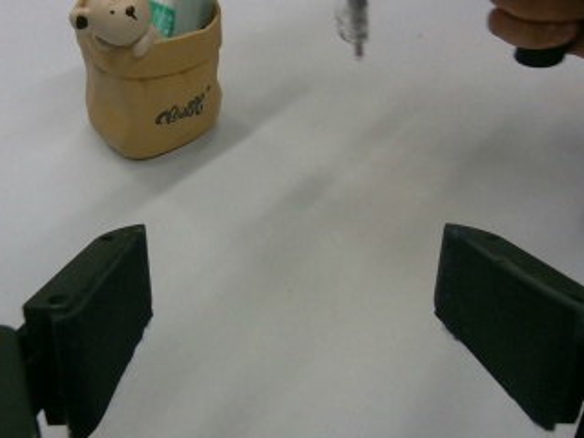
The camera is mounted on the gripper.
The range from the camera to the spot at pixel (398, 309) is 218 millimetres.
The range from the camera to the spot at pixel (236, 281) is 209 millimetres.
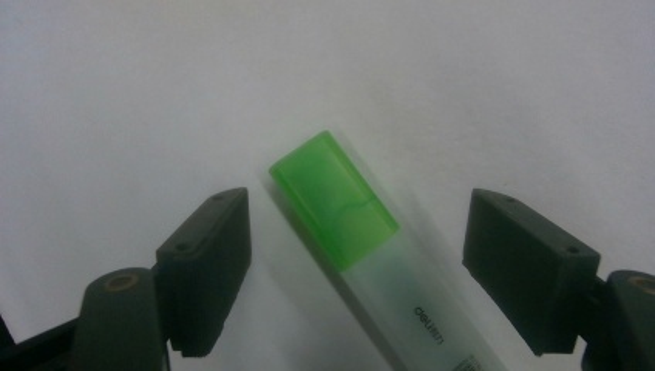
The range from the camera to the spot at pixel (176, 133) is 123 millimetres.
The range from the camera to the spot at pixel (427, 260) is 120 millimetres.
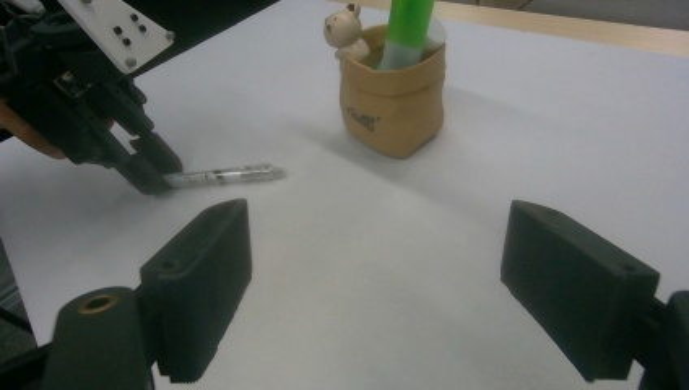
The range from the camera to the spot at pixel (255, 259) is 240 millimetres.
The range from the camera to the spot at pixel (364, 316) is 200 millimetres.
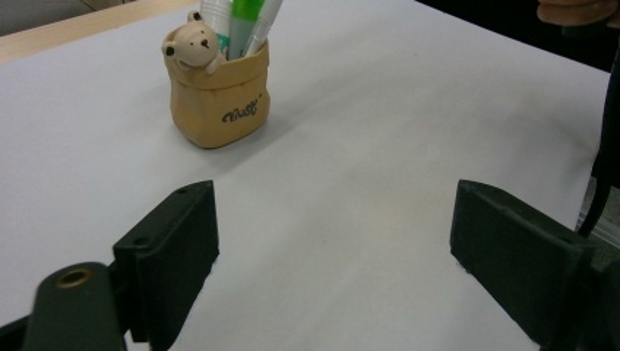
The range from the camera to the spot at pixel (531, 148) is 316 millimetres.
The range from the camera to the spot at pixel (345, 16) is 457 millimetres.
